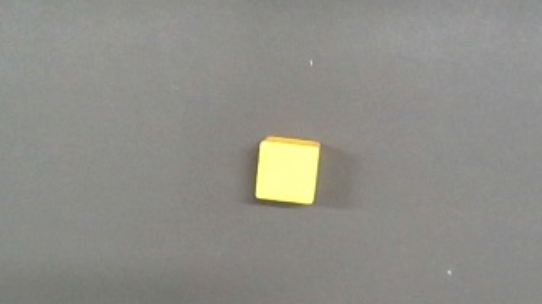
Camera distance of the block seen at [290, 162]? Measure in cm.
54.5 cm
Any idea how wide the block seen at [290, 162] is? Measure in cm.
4.9 cm
